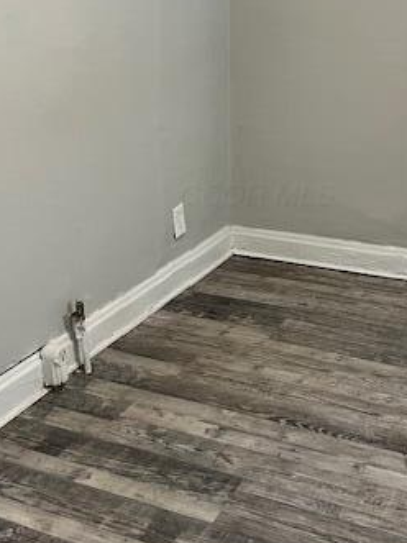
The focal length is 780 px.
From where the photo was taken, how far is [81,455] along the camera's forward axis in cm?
217

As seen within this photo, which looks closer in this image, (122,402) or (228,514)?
(228,514)

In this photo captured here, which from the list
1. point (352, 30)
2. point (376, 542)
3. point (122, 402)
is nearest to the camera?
point (376, 542)

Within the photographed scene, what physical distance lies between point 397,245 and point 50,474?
177cm

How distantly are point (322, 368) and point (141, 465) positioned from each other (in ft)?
2.40

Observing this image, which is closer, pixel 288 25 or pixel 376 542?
pixel 376 542

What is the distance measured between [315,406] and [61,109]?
117 cm

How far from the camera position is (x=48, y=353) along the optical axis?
8.02ft

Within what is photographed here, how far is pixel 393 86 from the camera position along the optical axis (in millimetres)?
3044

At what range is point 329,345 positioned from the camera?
8.91 feet

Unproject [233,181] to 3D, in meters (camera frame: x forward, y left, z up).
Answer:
(3.52, -0.14, 0.41)

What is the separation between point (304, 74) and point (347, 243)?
29.3 inches

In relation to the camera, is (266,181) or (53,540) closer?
(53,540)

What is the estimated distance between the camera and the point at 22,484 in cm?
206

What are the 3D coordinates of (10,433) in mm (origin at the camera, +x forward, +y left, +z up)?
(2278, 533, -447)

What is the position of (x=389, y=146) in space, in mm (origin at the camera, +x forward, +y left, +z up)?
(3132, -762, 509)

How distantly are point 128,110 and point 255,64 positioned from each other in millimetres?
839

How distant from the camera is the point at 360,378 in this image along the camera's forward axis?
2.50m

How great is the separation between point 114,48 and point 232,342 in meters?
1.08

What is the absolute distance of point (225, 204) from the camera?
350cm

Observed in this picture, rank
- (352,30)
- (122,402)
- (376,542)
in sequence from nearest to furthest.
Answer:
(376,542)
(122,402)
(352,30)

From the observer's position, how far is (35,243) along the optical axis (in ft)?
7.74

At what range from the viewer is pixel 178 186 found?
3.09m
